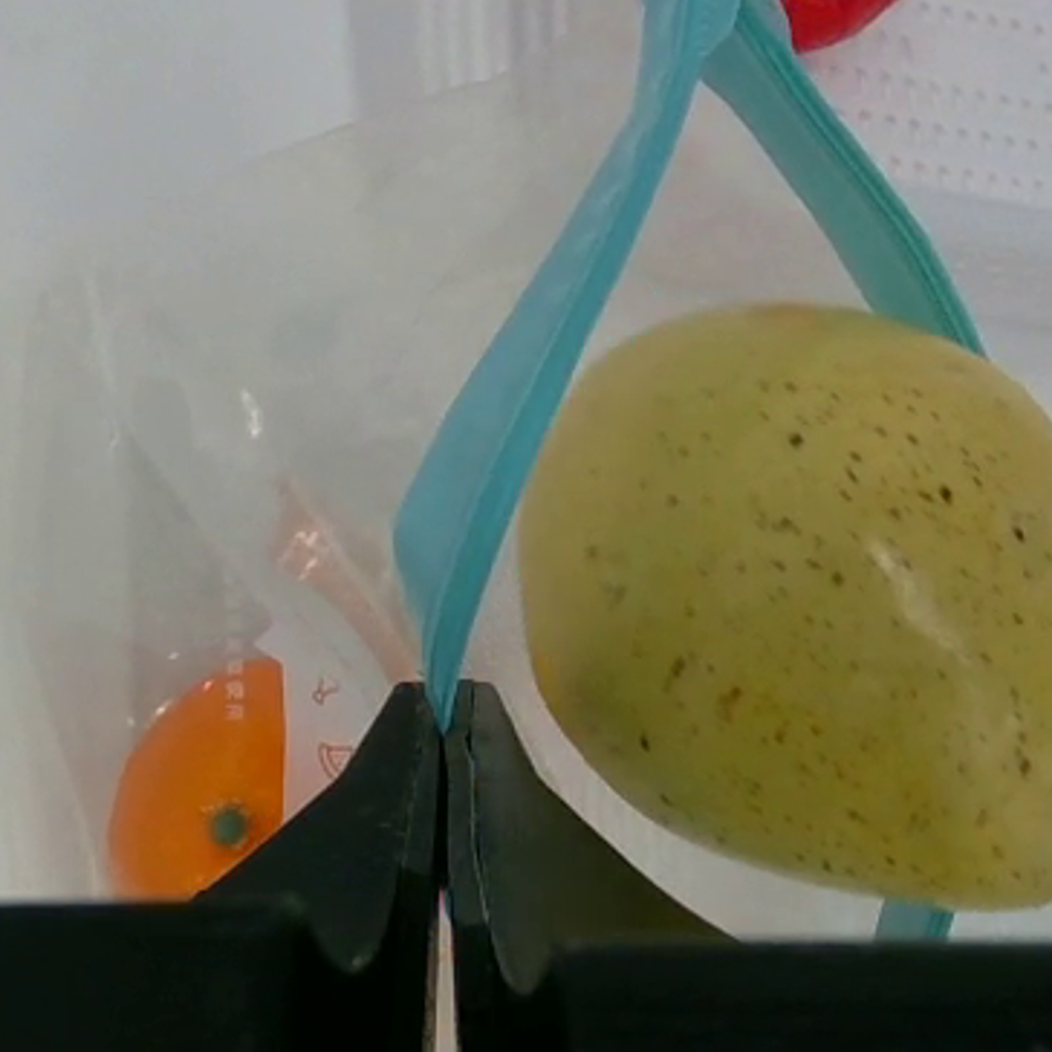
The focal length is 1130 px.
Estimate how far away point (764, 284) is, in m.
0.34
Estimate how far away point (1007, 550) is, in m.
0.12
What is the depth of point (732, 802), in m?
0.13
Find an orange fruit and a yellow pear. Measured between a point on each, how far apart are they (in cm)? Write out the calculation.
Orange fruit: pixel (200, 799), depth ~ 26.3 cm
Yellow pear: pixel (830, 602), depth ~ 12.0 cm
Difference across the image ~ 10.9 cm
Depth difference = 26.3 - 12.0 = 14.3 cm
Straight-line distance = sqrt(difference across the image**2 + depth difference**2) = sqrt(10.9**2 + 14.3**2) = 18.0 cm
